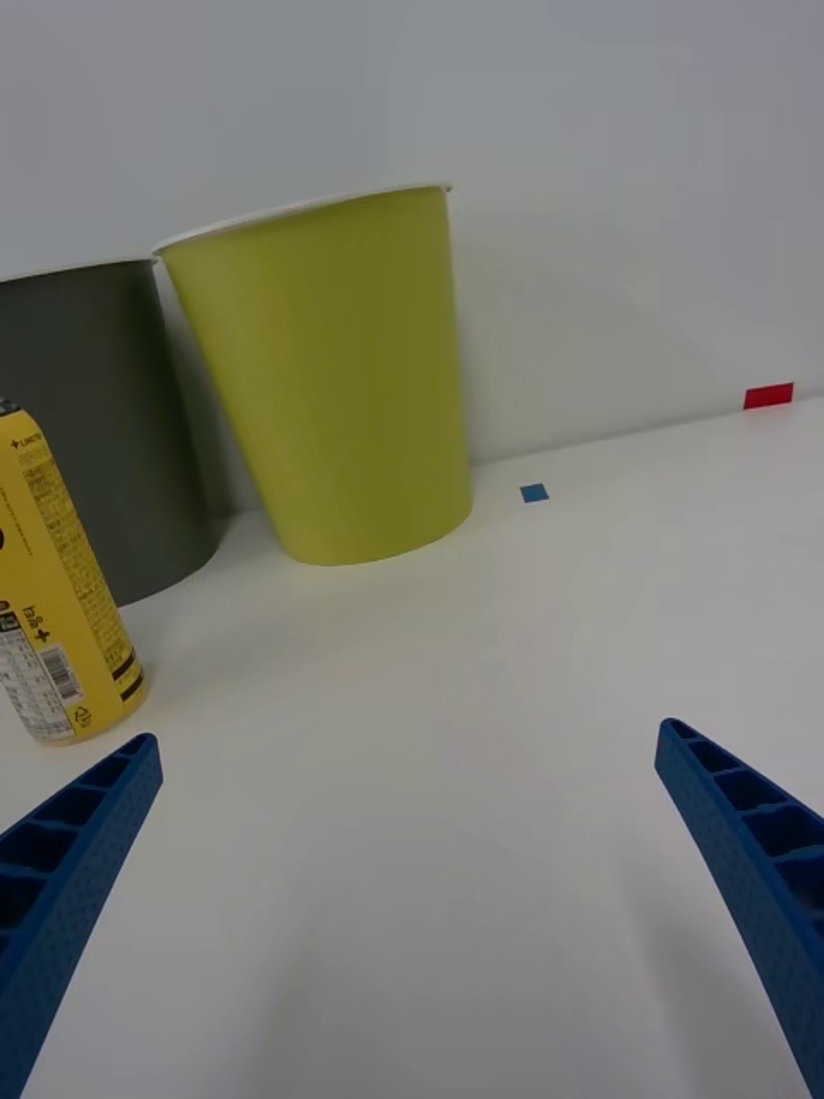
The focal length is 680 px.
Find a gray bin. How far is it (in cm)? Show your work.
Location: (103, 423)
Edge pixels: (57, 273), (159, 590)
Apparent span = sqrt((159 - 57)^2 + (590 - 273)^2) = 333 px
Real span ≈ 22.5 cm
Depth = focal length * real span / apparent span = 680 * 22.5 / 333 = 45.9 cm
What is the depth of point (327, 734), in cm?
30.9
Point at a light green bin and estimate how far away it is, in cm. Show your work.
Location: (335, 370)
Edge pixels: (299, 209), (391, 556)
Apparent span = sqrt((391 - 299)^2 + (556 - 209)^2) = 359 px
Real span ≈ 22.7 cm
Depth = focal length * real span / apparent span = 680 * 22.7 / 359 = 43.0 cm
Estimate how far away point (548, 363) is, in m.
0.61
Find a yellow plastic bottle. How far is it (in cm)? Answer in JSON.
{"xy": [54, 601], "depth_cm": 31.8}
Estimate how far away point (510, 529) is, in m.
0.48
